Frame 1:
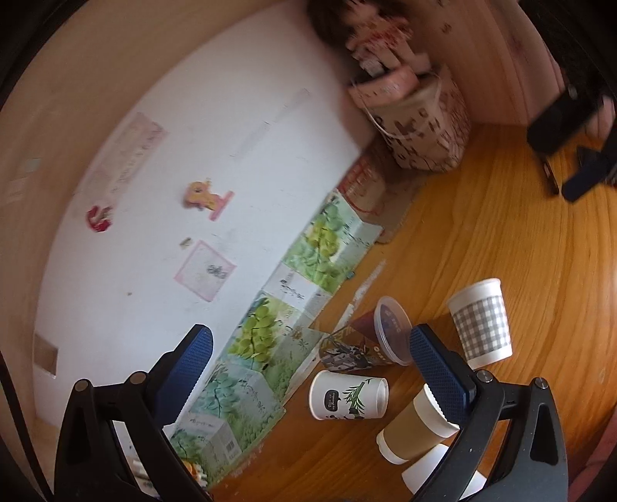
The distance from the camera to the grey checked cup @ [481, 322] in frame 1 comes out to 7.2 inches.
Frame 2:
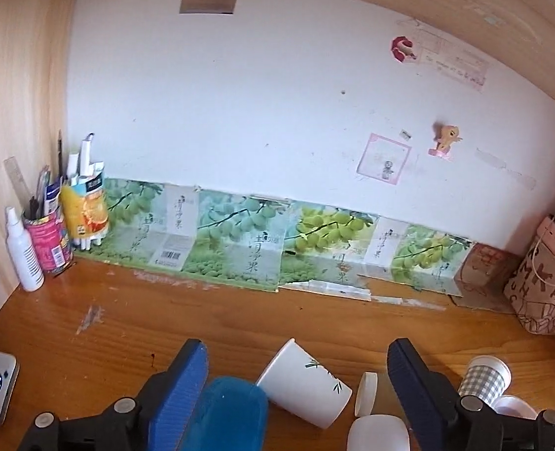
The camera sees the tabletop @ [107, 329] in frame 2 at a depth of 13.0 inches.
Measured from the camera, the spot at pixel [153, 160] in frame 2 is 18.4 inches away.
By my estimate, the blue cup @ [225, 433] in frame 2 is 8.0 inches from the camera.
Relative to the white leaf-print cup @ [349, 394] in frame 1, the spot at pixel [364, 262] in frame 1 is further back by 6.7 inches.
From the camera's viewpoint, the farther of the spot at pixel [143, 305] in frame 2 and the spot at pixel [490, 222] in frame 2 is the spot at pixel [490, 222] in frame 2.
